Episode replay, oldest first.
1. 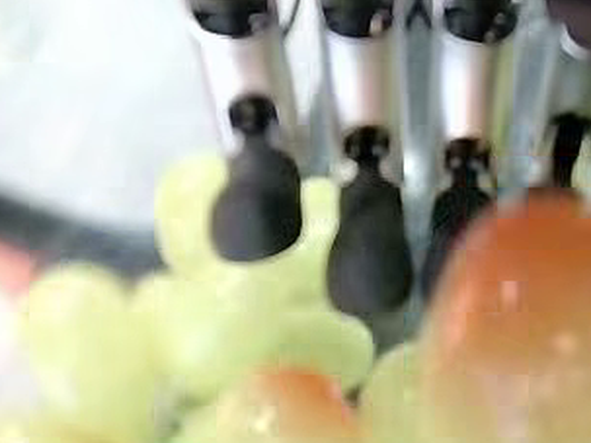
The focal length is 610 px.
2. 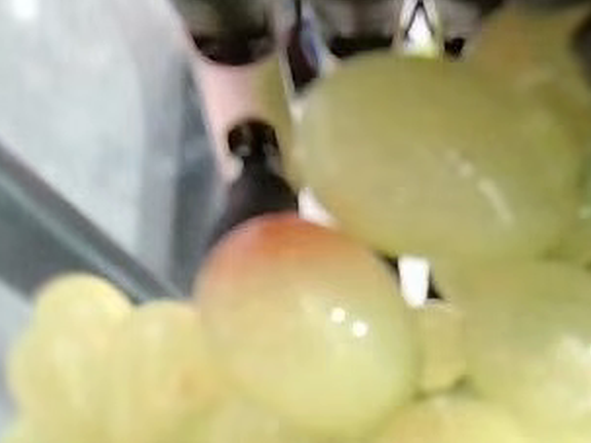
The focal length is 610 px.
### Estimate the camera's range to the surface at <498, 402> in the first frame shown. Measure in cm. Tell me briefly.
About 6.0 cm from the camera.

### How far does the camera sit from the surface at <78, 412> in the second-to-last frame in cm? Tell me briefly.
Approximately 9.7 cm.

